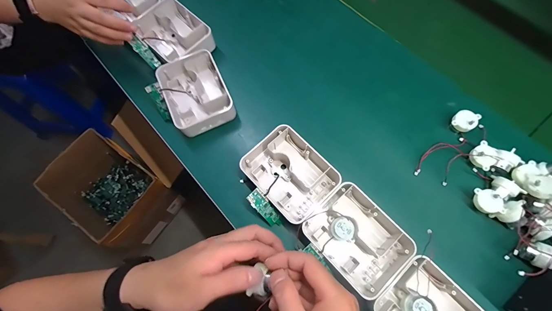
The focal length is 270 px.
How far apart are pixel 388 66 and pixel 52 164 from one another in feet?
3.447

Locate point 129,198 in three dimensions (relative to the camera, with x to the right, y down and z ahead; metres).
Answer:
(-0.572, 0.169, 1.045)

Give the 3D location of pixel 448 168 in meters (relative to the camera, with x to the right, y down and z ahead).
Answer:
(0.262, 0.020, 0.408)

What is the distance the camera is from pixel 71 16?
0.432 meters

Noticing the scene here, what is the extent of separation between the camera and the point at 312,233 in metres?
0.389

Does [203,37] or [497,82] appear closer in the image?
[203,37]

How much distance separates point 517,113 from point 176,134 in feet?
2.171

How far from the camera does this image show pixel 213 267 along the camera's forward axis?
268 millimetres

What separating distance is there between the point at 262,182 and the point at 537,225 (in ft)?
1.242

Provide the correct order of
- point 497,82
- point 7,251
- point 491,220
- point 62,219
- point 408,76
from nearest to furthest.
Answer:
point 491,220, point 408,76, point 497,82, point 7,251, point 62,219

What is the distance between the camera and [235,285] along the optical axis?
0.884 feet

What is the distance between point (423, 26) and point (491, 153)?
33.5 centimetres

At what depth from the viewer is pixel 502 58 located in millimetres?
538

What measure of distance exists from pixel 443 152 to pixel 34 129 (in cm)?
159.3

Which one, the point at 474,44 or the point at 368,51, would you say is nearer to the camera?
the point at 368,51

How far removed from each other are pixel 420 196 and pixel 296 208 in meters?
0.190

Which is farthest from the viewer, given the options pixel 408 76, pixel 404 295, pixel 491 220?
pixel 408 76

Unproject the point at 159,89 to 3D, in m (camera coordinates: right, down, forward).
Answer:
(-0.193, -0.109, 0.444)

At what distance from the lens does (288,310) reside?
228mm

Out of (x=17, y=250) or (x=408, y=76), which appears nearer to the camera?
(x=408, y=76)

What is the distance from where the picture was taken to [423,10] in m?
0.569

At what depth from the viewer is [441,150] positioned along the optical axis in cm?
41.0

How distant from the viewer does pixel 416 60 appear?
456 millimetres
